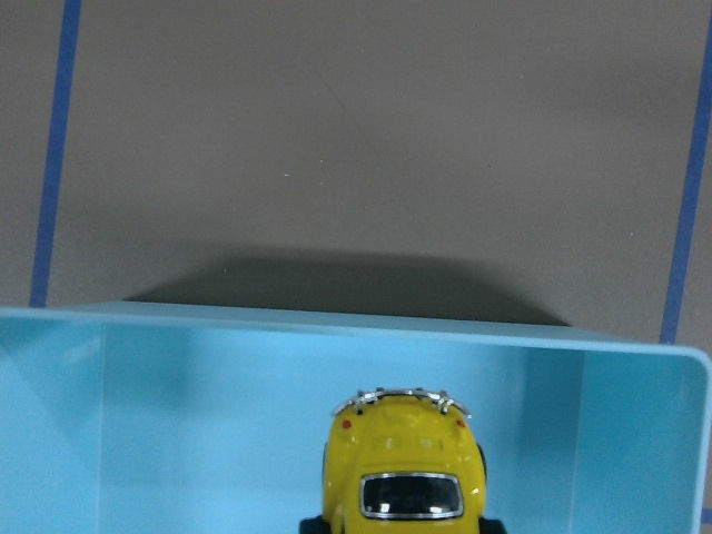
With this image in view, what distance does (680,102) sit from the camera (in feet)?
0.913

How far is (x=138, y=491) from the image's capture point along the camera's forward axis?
289mm

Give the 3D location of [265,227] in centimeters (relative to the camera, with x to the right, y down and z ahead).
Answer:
(-5.0, -2.1, 28.5)

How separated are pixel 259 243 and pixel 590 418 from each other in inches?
8.20

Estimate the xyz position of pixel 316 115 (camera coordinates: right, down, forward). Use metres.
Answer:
(-0.022, -0.081, 0.278)

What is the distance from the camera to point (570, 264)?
285 mm

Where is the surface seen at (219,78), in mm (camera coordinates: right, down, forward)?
(-73, -100, 273)

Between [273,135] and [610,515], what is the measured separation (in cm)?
26.9

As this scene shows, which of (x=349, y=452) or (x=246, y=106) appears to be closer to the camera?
(x=349, y=452)

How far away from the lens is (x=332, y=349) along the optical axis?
0.284 metres

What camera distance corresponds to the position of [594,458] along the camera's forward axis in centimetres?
28.1

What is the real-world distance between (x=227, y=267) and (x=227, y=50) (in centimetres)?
11.6

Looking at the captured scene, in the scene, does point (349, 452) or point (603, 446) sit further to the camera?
point (603, 446)

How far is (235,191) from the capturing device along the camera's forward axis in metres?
0.282

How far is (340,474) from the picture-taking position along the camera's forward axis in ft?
0.521

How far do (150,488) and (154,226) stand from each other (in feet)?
0.484

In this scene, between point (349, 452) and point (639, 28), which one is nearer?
point (349, 452)

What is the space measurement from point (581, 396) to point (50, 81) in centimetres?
33.9

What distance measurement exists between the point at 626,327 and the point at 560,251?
0.058 meters

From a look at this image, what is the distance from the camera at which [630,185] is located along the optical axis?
0.921 feet

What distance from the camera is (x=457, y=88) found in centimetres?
27.5
